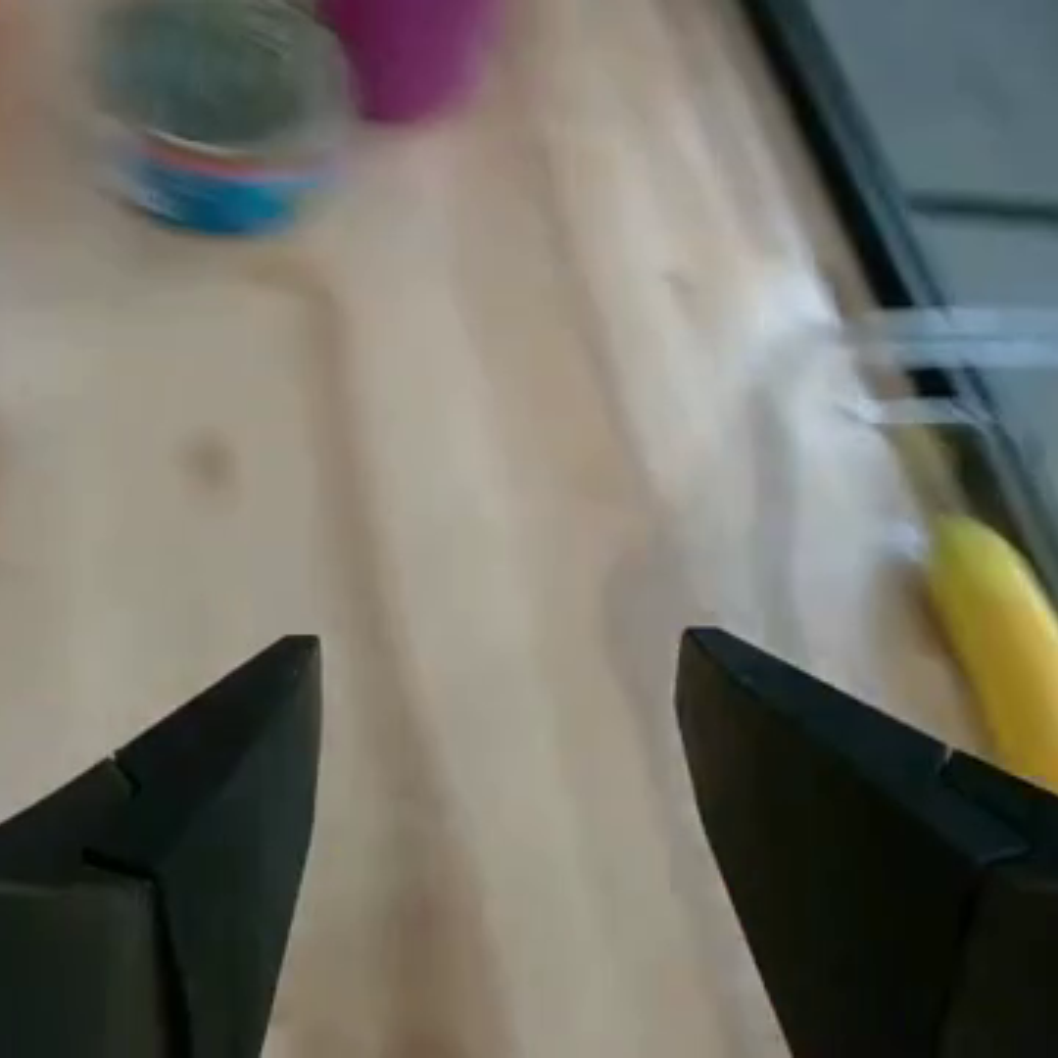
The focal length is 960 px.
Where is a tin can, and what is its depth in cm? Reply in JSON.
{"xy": [221, 69], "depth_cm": 30.8}
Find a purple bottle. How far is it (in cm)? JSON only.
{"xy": [418, 45], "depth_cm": 34.3}
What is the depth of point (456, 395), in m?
0.325
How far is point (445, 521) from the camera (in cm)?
30.2
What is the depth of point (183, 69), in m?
0.304
